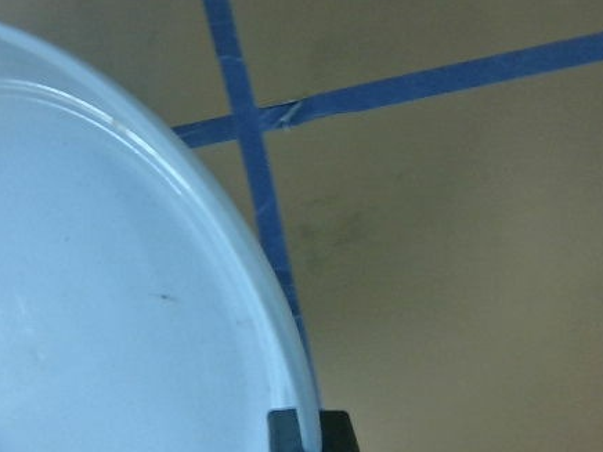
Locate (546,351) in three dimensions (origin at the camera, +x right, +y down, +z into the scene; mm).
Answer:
(97, 50, 263)

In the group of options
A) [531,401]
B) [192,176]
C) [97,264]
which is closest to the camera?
[192,176]

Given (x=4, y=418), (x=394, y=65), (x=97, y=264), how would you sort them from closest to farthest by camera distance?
(x=97, y=264)
(x=4, y=418)
(x=394, y=65)

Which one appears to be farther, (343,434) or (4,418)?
(4,418)

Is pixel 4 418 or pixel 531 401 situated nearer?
pixel 4 418

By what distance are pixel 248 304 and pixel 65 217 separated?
0.071 m

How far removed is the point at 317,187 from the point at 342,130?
24mm

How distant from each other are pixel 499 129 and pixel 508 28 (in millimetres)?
37

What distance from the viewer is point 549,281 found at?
256 mm

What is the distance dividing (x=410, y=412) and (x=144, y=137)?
16.6cm

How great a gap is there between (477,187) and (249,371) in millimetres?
128

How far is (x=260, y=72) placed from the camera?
0.250 metres

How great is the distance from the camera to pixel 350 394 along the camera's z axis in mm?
275

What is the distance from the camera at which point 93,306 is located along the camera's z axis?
203 millimetres

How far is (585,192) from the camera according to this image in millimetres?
249

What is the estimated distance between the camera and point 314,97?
0.821ft

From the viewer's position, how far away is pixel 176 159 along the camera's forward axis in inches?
6.90

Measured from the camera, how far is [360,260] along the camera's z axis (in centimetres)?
26.2

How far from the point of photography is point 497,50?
241 mm

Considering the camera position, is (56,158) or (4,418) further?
(4,418)

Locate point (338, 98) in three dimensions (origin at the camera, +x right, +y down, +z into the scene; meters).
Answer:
(0.014, -0.049, 0.250)

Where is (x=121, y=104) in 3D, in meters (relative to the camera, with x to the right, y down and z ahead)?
(-0.052, -0.035, 0.182)

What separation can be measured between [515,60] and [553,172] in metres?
0.044
